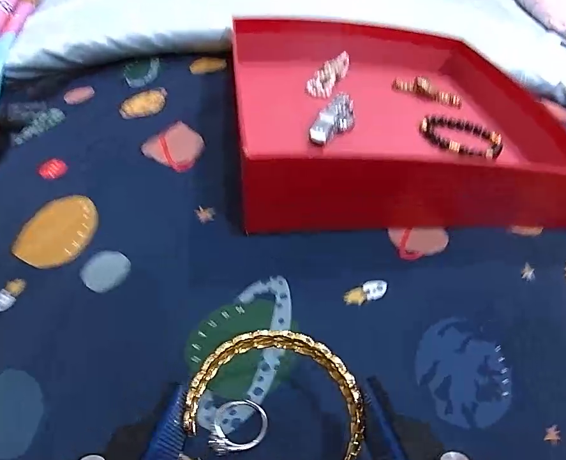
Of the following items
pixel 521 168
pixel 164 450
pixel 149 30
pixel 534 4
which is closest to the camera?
pixel 164 450

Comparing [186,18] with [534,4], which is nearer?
[186,18]

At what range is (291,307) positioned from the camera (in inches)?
6.69

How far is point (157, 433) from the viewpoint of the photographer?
0.086 metres

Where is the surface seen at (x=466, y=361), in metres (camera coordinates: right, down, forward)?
(0.084, 0.057, 0.157)

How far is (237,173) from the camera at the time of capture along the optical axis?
23.3 cm

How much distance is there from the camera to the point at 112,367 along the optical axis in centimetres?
14.4

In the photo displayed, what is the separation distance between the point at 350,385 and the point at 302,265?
0.253ft

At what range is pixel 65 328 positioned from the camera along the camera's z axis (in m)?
0.154

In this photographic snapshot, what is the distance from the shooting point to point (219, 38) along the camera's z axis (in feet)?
1.147

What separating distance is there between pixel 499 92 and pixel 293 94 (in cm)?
19.1

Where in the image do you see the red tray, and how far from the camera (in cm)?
(424, 193), 19.0 cm

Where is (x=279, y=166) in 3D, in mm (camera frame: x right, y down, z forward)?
(-2, -27, 168)

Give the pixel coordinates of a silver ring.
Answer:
(242, 426)

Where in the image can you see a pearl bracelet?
[329,72]

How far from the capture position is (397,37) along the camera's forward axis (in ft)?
1.159

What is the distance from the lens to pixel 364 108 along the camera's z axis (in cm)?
30.5

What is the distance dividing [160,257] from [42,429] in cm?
9.9

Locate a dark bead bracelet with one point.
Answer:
[462, 136]

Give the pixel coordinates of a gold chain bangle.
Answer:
[280, 423]

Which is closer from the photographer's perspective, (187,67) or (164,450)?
(164,450)

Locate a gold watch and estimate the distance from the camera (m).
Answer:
(427, 89), 0.328 m
